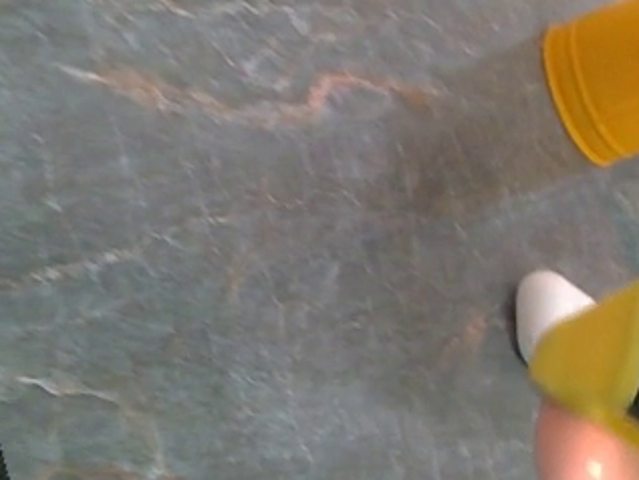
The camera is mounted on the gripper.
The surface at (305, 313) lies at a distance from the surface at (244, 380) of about 3.3 centimetres.
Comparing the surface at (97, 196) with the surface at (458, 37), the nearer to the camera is the surface at (97, 196).
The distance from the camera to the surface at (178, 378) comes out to 20.9 centimetres.
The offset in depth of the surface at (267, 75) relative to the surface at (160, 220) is 4.6 centimetres.
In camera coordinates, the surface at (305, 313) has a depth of 24.9 centimetres.
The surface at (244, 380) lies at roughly 22.5 centimetres from the camera.
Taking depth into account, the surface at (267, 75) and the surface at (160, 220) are 7.2 centimetres apart.
